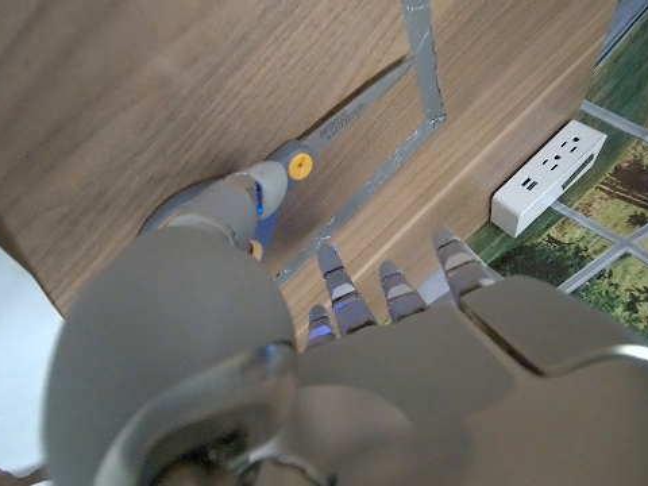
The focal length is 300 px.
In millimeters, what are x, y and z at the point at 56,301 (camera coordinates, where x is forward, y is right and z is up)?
(164, -147, -30)

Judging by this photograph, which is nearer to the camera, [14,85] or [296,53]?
[14,85]

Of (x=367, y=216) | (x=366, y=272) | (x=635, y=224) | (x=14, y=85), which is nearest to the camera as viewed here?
(x=14, y=85)

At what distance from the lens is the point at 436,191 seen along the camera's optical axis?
12.79 inches

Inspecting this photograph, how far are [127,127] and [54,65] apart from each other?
0.029 m

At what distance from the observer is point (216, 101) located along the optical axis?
0.149m

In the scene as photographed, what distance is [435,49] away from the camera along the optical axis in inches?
8.07

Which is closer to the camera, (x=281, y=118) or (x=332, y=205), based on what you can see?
(x=281, y=118)

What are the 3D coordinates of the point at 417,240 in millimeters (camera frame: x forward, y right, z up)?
(376, 117, 2)

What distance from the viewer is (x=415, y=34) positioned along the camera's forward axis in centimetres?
18.9

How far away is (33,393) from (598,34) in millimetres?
558

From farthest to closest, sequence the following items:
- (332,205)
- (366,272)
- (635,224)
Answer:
(635,224) → (366,272) → (332,205)

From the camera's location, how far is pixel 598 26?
0.300 meters

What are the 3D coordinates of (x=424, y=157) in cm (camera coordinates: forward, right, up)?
(27.4, 9.1, 7.1)

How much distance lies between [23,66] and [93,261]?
0.291 ft

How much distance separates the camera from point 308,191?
0.220 metres

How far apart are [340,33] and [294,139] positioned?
0.187 feet

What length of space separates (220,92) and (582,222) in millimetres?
491

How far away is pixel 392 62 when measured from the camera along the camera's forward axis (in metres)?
0.192

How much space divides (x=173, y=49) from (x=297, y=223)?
0.130 m

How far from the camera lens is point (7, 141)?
11.6 cm

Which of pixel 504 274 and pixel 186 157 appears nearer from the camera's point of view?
pixel 186 157

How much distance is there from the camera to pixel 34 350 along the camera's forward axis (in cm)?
17.4
